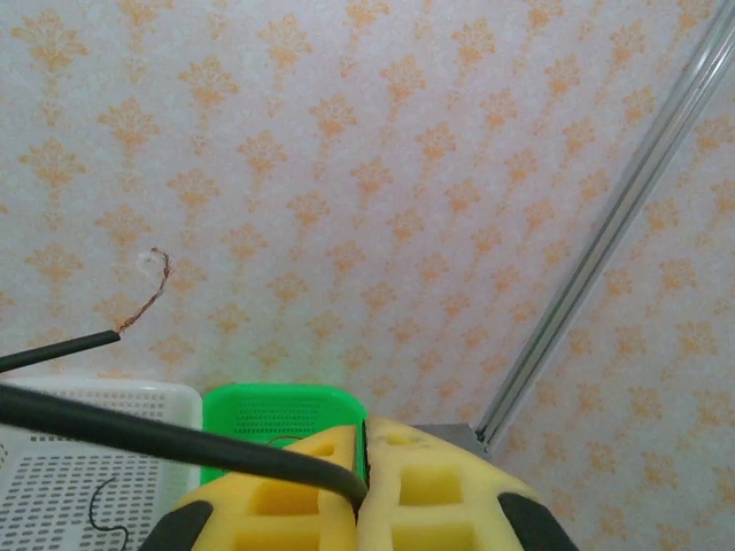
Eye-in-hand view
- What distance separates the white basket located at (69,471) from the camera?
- about 0.604 m
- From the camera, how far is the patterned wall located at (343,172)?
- about 0.577 m
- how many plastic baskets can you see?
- There are two baskets.
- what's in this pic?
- A yellow gripper is holding a dark cable near two plastic baskets, in front of a wall with an orange floral pattern.
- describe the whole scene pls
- Yellow gripper fingers at the bottom hold a dark cable that runs off to the left, and another dark cable end with bare copper strands shows just above it. Behind them are a white basket and a green basket, with a short thin dark wire in the white one. The background is pale with orange floral motifs, crossed by a grey metallic strip on the right.
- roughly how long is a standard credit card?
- About 8.6 cm.
